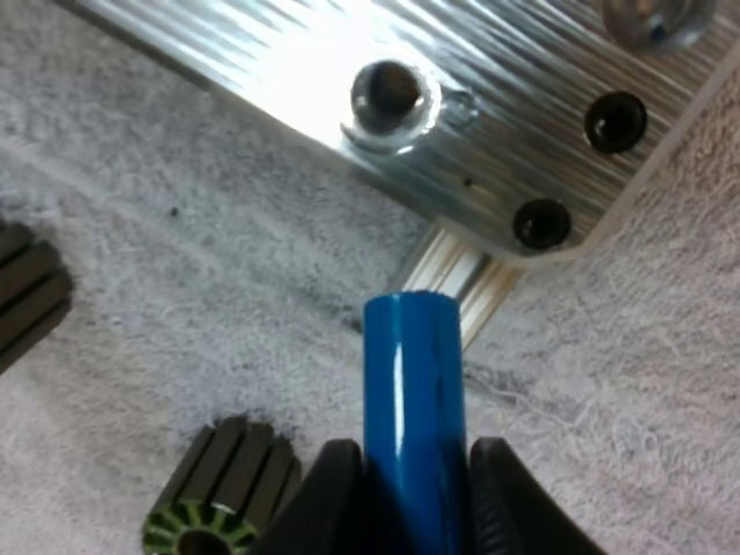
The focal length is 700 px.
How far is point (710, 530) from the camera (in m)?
0.231
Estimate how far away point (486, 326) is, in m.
0.210
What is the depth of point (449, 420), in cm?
10.0
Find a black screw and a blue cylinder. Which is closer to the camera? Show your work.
Black screw: pixel (544, 219), depth ≈ 13.2 cm
Blue cylinder: pixel (414, 405), depth ≈ 9.9 cm
Compare the depths: 9.9 < 13.2
Closer: blue cylinder
